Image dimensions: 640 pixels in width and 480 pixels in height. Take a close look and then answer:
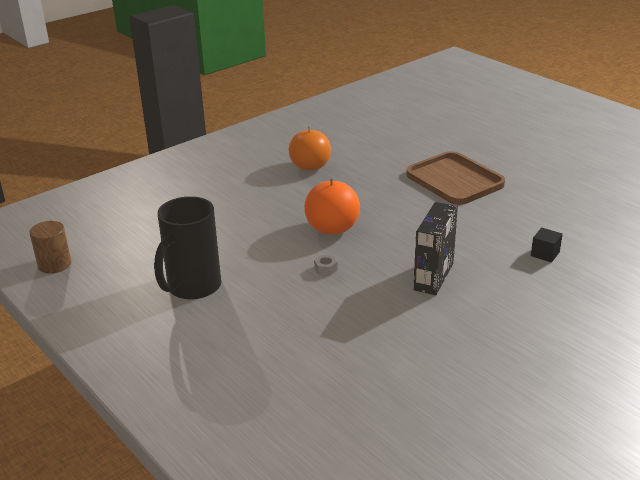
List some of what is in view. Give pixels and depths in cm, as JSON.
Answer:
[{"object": "block", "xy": [546, 244], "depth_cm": 107.7}, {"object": "cylinder", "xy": [50, 246], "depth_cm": 106.7}]

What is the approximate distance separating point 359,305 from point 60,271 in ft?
1.267

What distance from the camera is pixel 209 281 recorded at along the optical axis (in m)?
1.033

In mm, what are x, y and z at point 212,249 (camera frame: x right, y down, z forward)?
(-128, 11, 1018)

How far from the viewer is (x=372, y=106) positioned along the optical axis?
150.0 cm

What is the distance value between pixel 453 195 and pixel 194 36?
136.0 cm

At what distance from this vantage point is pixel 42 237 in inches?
41.75

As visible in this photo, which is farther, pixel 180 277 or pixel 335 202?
pixel 335 202

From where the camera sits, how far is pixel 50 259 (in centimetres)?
107.7

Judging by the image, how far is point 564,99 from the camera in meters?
1.508

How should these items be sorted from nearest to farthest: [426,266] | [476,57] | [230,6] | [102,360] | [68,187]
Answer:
[102,360] < [426,266] < [68,187] < [476,57] < [230,6]

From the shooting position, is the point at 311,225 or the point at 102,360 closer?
the point at 102,360

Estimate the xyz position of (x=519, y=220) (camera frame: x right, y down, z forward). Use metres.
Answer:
(0.273, -0.027, 1.172)

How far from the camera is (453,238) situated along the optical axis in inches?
41.56

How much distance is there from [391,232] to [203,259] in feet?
0.904

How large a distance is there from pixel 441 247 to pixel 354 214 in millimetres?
161

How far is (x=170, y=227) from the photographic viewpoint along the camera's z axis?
3.228 ft

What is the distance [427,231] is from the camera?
993 mm
